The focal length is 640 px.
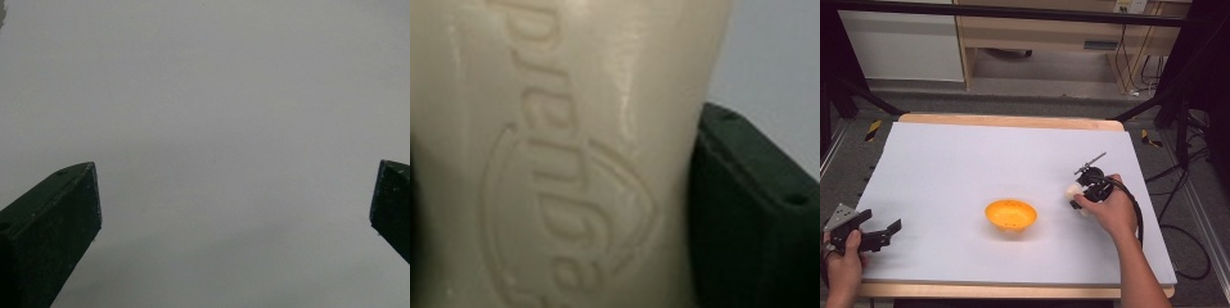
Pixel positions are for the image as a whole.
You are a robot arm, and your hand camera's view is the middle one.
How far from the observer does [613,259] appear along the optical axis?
0.266 feet

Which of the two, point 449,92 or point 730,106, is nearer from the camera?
point 449,92

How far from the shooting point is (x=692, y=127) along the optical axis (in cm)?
9.3

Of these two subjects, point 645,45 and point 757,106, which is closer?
point 645,45

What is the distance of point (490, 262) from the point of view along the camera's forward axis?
0.079 metres

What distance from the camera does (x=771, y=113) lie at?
5.69 inches

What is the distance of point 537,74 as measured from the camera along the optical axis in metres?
0.078

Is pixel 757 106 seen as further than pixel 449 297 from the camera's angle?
Yes

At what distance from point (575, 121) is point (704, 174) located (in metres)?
0.020

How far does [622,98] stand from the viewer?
0.267 ft

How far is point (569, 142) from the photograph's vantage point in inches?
3.13

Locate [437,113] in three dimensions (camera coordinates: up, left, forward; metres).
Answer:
(0.005, 0.023, 0.080)

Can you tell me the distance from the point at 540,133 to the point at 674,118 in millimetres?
19

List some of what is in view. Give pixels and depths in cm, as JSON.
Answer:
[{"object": "pale bar", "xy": [555, 150], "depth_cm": 7.9}]

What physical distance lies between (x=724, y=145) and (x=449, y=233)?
1.50 inches

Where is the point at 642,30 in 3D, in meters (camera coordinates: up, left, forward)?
(0.016, -0.003, 0.082)

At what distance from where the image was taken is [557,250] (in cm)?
7.9

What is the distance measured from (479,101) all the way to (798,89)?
0.087 metres
